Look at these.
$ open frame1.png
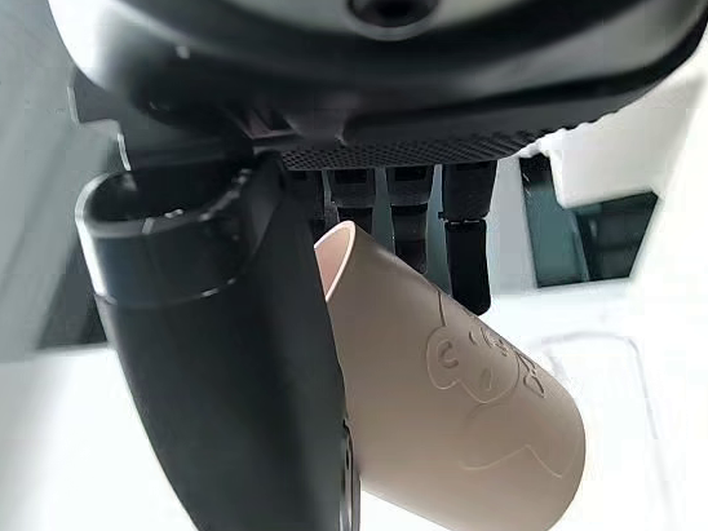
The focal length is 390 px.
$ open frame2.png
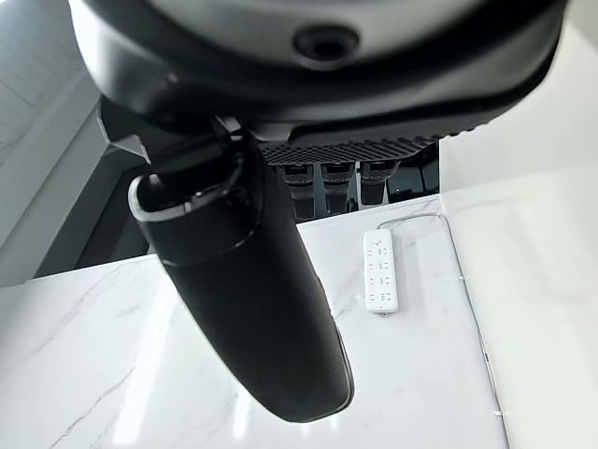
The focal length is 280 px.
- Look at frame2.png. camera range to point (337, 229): 816 mm
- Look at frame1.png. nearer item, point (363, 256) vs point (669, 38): Point (669, 38)
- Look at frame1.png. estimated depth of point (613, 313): 694 mm
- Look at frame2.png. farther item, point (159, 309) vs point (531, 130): Point (159, 309)
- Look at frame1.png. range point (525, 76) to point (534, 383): 109 mm
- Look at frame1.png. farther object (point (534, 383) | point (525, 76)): Point (534, 383)
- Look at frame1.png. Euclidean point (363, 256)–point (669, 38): 72 mm
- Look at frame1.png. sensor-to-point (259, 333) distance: 58 mm
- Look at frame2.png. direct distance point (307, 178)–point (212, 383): 701 mm
